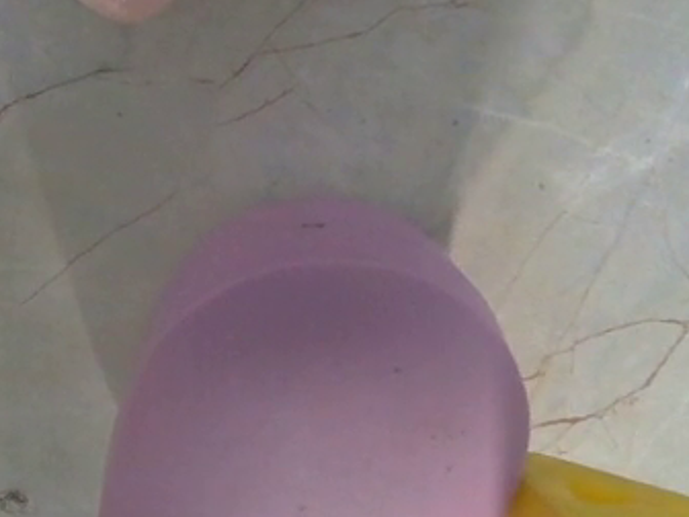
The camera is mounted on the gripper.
**Question:** Work out how far pixel (380, 396) is from the camera's viewpoint. In millimeters, please. Answer in a sentence.
**Answer:** That's 78 mm.

**Question:** Work out how far pixel (679, 31) is from the camera's viewpoint. In millimeters, please. Answer in a sentence.
**Answer:** That's 92 mm.

**Question:** Work out how far the pink case seen at (308, 454) is from the camera's viewpoint. In millimeters, please. Answer in a sentence.
**Answer:** That's 77 mm.

**Question:** Work out how far pixel (552, 462) is from the camera's viewpoint. In millimeters, please. Answer in a sentence.
**Answer:** That's 87 mm.

**Question:** Work out how far pixel (384, 319) is from the camera's viewpoint. In millimeters, please. Answer in a sentence.
**Answer:** That's 76 mm.

**Question:** Work out how far pixel (466, 29) is from the camera's viewpoint. In millimeters, please. Answer in a sentence.
**Answer:** That's 89 mm.

